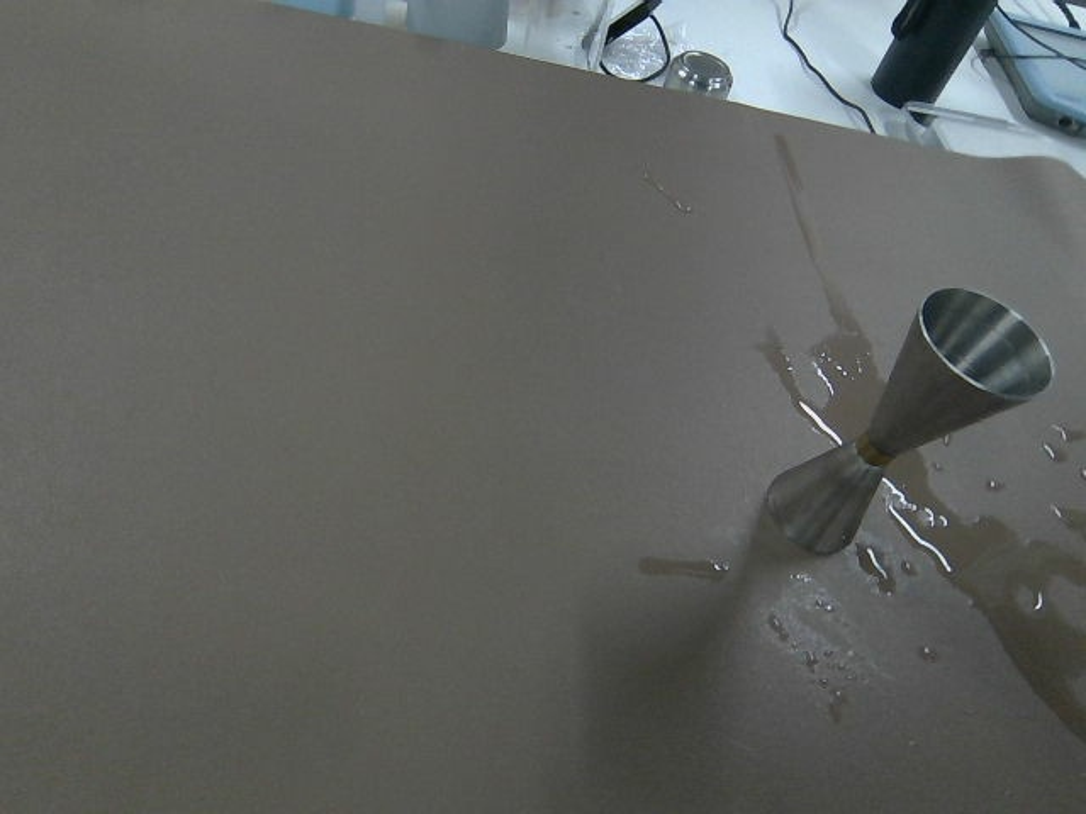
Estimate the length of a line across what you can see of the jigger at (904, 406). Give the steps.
True size ~ 12.3 cm
Edges: (771, 512), (1020, 315)
Size in the image = sqrt((1020 - 771)**2 + (512 - 315)**2) = 318 px
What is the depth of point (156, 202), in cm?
37.4
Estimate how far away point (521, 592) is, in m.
0.293
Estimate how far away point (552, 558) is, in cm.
30.5
